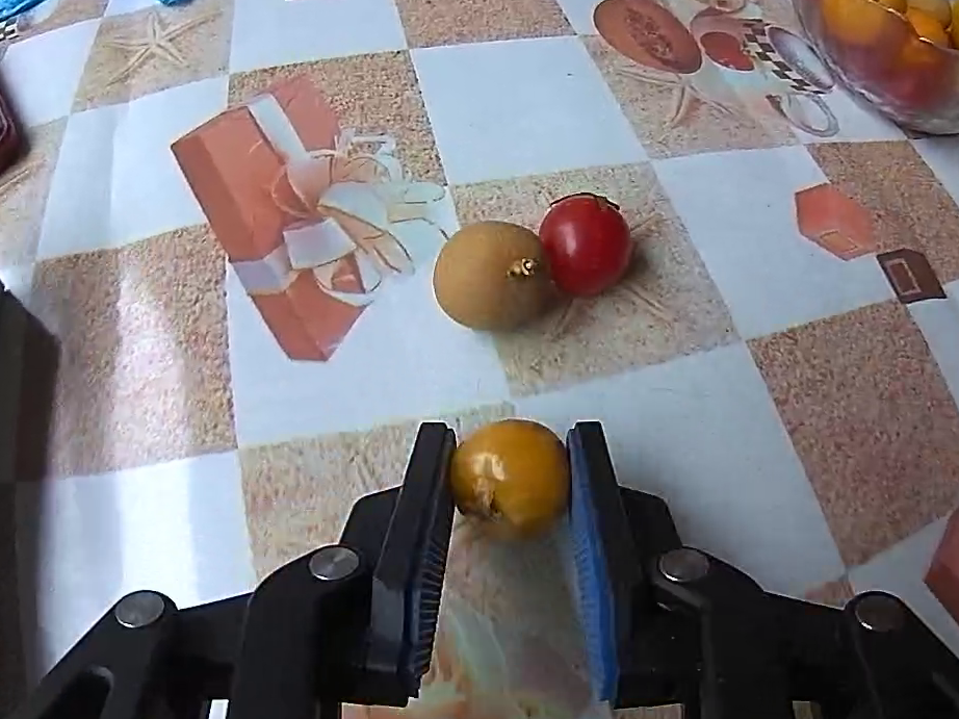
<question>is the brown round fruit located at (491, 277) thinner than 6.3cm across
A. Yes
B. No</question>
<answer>A</answer>
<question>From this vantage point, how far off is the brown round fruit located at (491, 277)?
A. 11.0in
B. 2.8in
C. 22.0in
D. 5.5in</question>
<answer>D</answer>
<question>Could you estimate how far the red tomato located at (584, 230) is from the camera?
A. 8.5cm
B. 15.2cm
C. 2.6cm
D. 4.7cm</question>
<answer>B</answer>
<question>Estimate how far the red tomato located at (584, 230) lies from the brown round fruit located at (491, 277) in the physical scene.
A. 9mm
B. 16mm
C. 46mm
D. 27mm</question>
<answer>D</answer>
